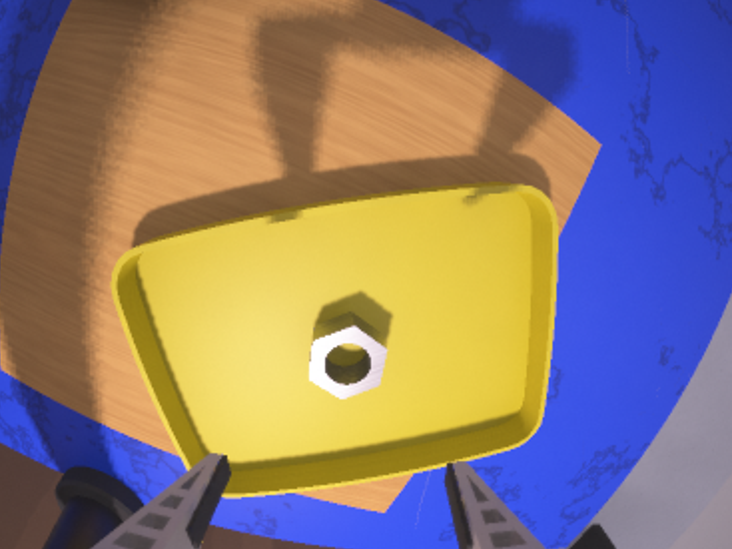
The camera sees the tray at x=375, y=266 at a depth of twenty centimetres.
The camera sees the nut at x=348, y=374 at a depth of twenty-one centimetres.
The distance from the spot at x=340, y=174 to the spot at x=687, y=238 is twenty-seven centimetres.
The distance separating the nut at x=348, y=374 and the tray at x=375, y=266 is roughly six centimetres.
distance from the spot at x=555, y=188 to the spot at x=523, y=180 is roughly two centimetres
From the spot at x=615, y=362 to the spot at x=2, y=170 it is forty-six centimetres.
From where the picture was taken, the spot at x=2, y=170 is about sixteen centimetres away.
